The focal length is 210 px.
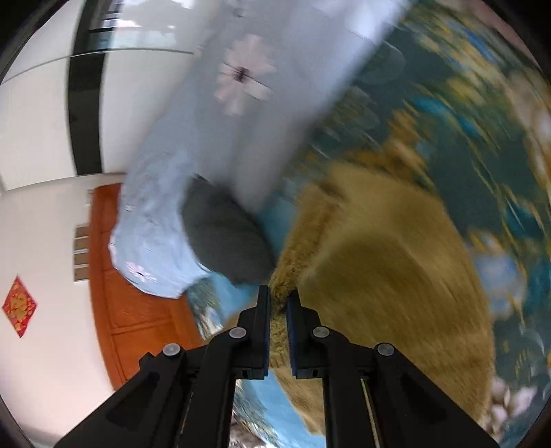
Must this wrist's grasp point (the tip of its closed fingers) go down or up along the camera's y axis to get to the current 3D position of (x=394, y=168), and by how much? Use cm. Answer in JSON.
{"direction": "up", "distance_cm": 10.4}

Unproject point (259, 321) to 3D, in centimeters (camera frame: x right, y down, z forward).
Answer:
(-0.7, 3.8, 8.6)

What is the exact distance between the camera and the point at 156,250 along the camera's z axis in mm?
687

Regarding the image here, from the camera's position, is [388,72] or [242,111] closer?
[388,72]

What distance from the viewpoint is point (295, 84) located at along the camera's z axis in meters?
0.245

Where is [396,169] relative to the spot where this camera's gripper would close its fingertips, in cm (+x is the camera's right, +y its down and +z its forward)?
(12.5, -10.3, 5.9)

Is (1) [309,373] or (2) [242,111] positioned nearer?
(1) [309,373]

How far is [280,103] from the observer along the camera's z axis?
0.901ft

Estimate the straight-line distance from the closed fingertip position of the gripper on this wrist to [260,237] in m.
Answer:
0.248

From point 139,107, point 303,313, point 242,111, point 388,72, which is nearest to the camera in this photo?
point 303,313

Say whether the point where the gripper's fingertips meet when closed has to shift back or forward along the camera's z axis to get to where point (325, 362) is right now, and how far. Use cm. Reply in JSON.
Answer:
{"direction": "back", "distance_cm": 6.6}

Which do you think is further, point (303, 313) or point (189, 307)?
point (189, 307)

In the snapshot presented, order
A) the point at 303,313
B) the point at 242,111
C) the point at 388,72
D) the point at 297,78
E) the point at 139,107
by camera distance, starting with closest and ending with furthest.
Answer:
the point at 303,313 → the point at 388,72 → the point at 297,78 → the point at 242,111 → the point at 139,107

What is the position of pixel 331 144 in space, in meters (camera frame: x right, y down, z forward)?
(0.072, -0.115, 0.251)

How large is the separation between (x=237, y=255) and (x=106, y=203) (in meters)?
1.361

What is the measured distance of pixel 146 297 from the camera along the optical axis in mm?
934

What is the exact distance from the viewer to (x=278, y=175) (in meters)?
0.336

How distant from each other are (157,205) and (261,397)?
73.3 cm

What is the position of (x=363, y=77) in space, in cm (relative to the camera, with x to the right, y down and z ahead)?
(10.7, -19.0, 19.1)

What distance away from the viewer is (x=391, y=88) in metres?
0.168

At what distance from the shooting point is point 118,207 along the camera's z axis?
1.124m

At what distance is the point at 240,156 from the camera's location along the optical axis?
1.220ft

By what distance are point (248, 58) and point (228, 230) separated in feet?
1.119

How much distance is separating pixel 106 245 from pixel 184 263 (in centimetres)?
79.1

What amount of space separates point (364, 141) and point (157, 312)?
1.131 m

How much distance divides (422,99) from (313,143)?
0.162 metres

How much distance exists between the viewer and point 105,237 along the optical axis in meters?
0.999
